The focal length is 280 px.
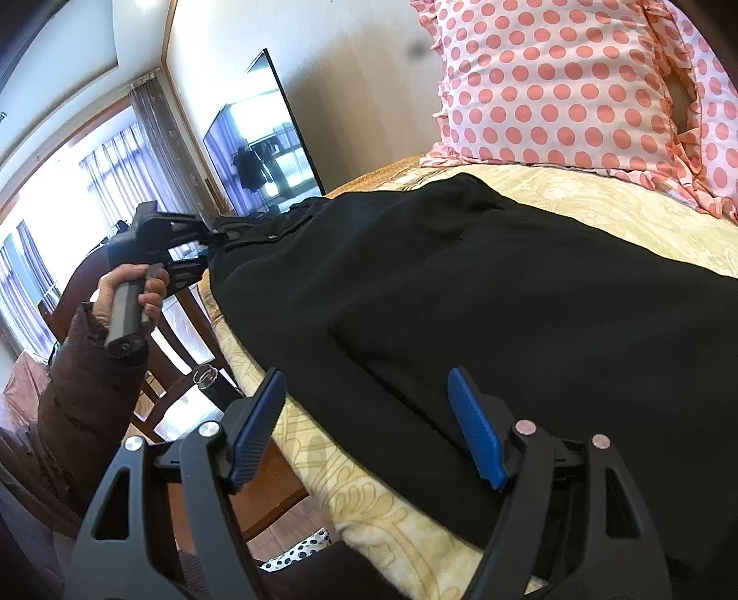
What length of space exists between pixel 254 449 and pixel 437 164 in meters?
0.551

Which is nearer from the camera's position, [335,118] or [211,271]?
[211,271]

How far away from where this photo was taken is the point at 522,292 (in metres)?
0.149

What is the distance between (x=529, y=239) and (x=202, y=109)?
295.2 cm

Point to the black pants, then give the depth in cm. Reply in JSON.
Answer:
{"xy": [485, 295], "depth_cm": 15.7}

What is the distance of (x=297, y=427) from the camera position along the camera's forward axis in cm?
14.4

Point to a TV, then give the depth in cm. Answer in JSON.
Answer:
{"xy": [262, 138], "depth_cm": 90.9}

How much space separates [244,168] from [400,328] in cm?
137.5

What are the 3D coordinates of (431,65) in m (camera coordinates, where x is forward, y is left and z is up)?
(0.480, -0.147, 0.551)

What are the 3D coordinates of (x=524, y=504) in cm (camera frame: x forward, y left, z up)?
(4.4, -3.5, -4.6)

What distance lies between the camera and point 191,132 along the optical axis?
2.316m

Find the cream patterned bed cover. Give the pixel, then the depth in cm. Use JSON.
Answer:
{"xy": [369, 503], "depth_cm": 9.9}

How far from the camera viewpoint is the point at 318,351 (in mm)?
173

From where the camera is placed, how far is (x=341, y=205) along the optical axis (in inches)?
13.41

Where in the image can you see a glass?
(206, 375)

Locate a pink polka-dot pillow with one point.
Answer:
(567,87)

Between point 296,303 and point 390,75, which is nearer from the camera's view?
point 296,303

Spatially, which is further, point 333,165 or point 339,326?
point 333,165

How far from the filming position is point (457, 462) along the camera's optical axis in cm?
9.9

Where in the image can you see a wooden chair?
[201, 317]

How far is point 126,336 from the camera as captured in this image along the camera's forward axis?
0.192 metres

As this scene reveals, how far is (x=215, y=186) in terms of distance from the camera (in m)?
2.755

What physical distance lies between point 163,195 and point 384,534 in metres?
3.494
